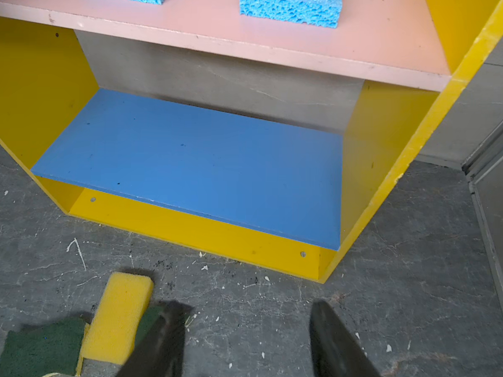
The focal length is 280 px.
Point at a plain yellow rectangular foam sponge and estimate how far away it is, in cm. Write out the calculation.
Pixel: (127, 295)
Endpoints: (96, 310), (138, 325)
Apparent size = √((138 − 96)² + (325 − 310)²) = 45 px
Physical size ≈ 6.9 cm
Depth = focal length × physical size ÷ apparent size = 280 × 6.9 ÷ 45 = 42.9 cm
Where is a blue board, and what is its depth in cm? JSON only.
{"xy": [244, 171], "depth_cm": 45.5}
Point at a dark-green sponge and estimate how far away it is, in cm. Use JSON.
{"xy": [43, 351], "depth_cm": 40.8}
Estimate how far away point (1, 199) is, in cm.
58.2
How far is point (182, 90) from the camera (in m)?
0.75
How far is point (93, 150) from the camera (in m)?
0.48
